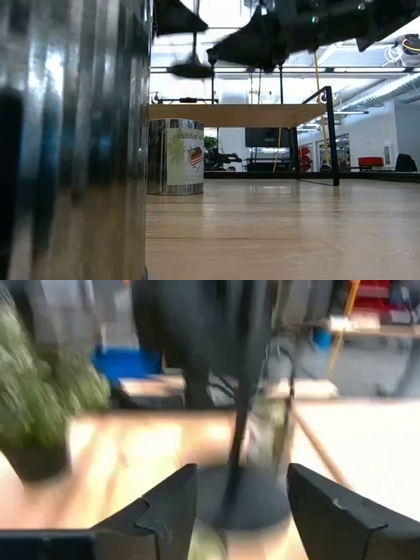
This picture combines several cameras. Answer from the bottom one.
From the fingertips, the distance to the plant at <19, 400> comes to 276 mm.
